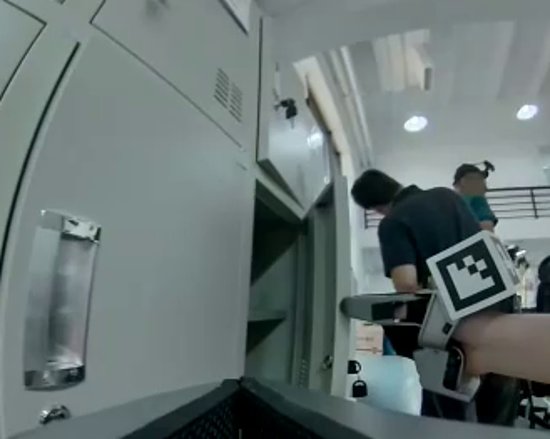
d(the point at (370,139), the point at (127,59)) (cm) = 656.4
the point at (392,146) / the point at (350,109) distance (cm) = 158.6
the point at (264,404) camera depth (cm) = 7.9
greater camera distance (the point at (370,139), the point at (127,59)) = point at (370,139)
